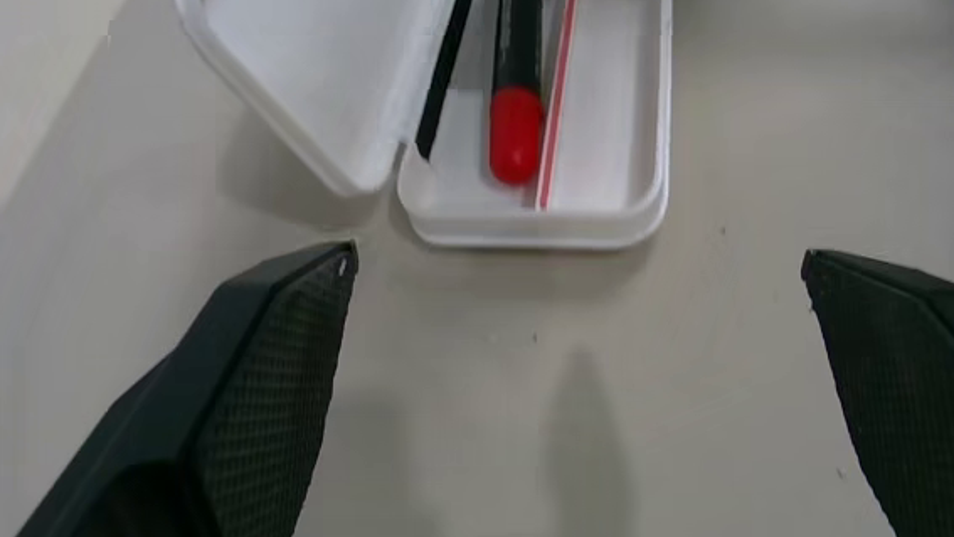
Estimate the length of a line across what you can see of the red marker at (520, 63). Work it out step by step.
Physical size ≈ 1.6 cm
Opposite edges: (495, 62), (541, 65)
Size in the image = sqrt((541 - 495)^2 + (65 - 62)^2) = 46 px
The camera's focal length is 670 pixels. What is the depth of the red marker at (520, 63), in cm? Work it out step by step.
Distance from the camera = focal length * physical size / size in the image = 670 * 1.6 / 46 = 23.3 cm
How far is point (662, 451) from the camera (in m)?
0.17
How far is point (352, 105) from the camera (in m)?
0.20
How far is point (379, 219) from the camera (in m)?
0.23
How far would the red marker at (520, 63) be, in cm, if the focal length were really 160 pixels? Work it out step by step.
Distance from the camera = focal length * physical size / size in the image = 160 * 1.6 / 46 = 5.6 cm
